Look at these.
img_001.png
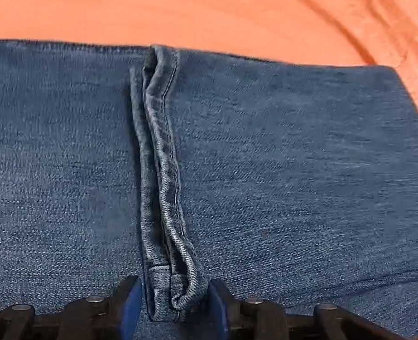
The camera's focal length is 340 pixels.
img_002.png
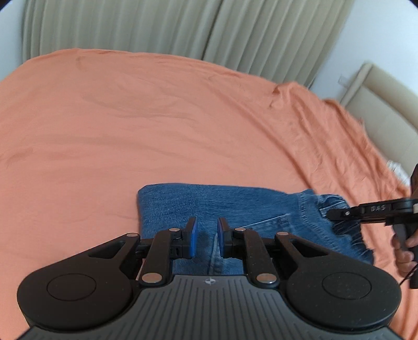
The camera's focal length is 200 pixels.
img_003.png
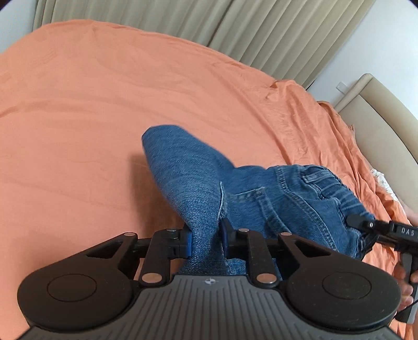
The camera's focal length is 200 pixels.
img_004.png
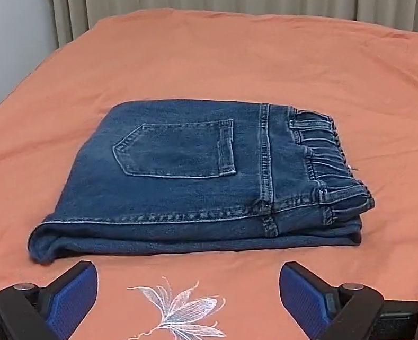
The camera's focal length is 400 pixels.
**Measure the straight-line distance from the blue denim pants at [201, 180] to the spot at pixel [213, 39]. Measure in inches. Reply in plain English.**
The estimated distance from the spot at pixel [213, 39] to the blue denim pants at [201, 180] is 22.3 inches.

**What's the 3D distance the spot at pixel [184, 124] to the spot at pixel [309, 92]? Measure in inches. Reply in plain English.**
Measured point to point, the spot at pixel [184, 124] and the spot at pixel [309, 92] are 10.5 inches apart.

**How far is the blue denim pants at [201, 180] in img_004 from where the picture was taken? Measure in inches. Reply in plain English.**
The distance from the camera to the blue denim pants at [201, 180] in img_004 comes out to 16.0 inches.

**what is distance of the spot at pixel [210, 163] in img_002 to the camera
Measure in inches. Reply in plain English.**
From where the picture was taken, the spot at pixel [210, 163] in img_002 is about 11.8 inches away.

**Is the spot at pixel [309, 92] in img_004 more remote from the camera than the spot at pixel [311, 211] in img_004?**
Yep.

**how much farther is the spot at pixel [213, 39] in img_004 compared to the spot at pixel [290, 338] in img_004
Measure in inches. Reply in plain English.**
Compared with the spot at pixel [290, 338] in img_004, the spot at pixel [213, 39] in img_004 is farther from the lens by 23.5 inches.

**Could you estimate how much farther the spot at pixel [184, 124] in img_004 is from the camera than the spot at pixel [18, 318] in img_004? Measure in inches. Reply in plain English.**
The extra depth of the spot at pixel [184, 124] in img_004 over the spot at pixel [18, 318] in img_004 is 16.1 inches.

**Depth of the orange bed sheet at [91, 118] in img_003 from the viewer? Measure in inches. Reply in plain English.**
The orange bed sheet at [91, 118] in img_003 has a depth from the camera of 9.9 inches.

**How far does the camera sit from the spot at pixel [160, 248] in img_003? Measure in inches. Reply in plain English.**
Looking through the camera, the spot at pixel [160, 248] in img_003 is about 3.2 inches away.

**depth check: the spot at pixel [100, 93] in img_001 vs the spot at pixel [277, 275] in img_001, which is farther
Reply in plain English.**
Comparing the spot at pixel [277, 275] in img_001 and the spot at pixel [100, 93] in img_001, the more distant object is the spot at pixel [100, 93] in img_001.

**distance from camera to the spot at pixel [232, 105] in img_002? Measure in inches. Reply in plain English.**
The z-distance from the camera to the spot at pixel [232, 105] in img_002 is 18.2 inches.

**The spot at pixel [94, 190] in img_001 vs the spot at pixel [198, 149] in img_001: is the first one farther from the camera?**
Nope.

